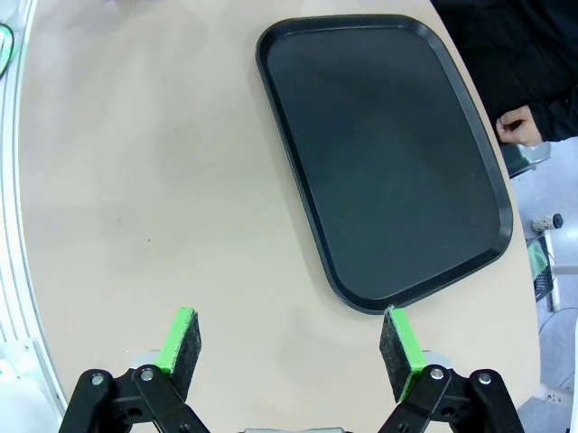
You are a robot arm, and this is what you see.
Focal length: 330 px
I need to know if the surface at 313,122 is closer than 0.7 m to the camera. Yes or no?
yes

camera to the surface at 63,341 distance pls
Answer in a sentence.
That's 0.266 m.

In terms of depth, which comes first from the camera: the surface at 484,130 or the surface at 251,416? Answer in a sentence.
The closer one is the surface at 251,416.

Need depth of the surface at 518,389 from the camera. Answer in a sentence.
It's roughly 0.349 m from the lens.

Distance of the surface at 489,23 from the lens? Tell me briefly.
Estimated at 0.401 m.

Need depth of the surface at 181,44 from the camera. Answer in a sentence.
The depth is 0.324 m.

